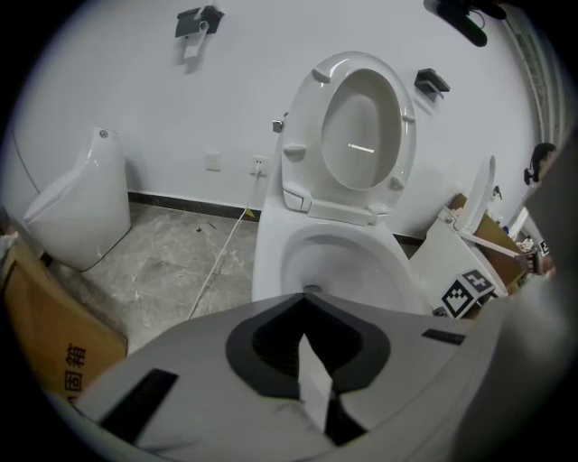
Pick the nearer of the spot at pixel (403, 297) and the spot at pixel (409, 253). the spot at pixel (403, 297)
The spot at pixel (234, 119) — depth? 18.8 inches
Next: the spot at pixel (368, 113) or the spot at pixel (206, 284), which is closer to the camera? the spot at pixel (368, 113)
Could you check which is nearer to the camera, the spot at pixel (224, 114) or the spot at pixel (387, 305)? the spot at pixel (387, 305)
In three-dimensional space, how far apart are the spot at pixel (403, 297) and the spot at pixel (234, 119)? 33.7 inches
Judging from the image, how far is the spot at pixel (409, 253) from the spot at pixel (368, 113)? 45.9 inches
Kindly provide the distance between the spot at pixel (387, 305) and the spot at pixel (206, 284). 25.1 inches
